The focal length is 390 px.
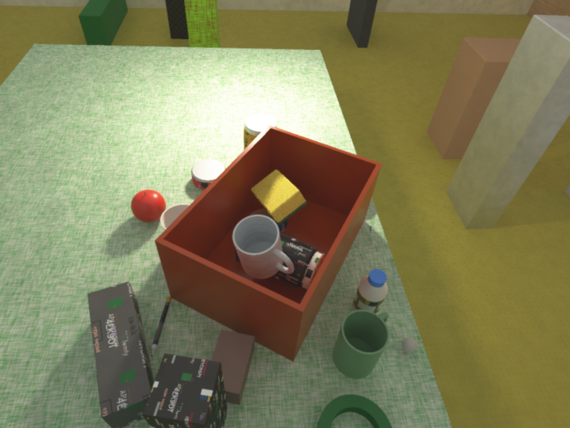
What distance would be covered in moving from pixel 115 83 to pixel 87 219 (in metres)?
0.606

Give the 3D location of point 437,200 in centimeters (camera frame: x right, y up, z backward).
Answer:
(78.3, 6.8, -199.7)

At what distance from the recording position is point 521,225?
6.280 feet

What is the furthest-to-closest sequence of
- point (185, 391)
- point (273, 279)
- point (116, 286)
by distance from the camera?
point (273, 279) → point (116, 286) → point (185, 391)

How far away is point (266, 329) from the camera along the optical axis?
2.086 ft

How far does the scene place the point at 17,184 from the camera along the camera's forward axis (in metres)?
0.919

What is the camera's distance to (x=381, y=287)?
2.212 ft

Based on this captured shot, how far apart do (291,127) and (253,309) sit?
0.681 meters

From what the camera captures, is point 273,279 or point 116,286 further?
point 273,279

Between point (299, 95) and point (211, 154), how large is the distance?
414mm

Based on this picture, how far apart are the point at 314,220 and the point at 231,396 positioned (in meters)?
0.427

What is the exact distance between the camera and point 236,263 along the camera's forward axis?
2.617 feet

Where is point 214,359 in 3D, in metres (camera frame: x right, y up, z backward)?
(-0.112, -0.229, -0.612)

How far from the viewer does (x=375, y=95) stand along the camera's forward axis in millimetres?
2696

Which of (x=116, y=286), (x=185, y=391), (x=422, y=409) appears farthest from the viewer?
(x=116, y=286)

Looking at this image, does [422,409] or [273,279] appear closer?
[422,409]

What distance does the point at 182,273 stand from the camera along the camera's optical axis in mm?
645

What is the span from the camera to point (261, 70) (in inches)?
54.50

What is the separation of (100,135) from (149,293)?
0.552 m

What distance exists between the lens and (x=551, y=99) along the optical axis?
4.493ft

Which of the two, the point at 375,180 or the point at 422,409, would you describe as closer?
the point at 422,409

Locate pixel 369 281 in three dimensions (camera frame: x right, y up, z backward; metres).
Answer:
(0.147, -0.117, -0.674)

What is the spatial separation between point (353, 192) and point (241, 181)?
24.9 centimetres
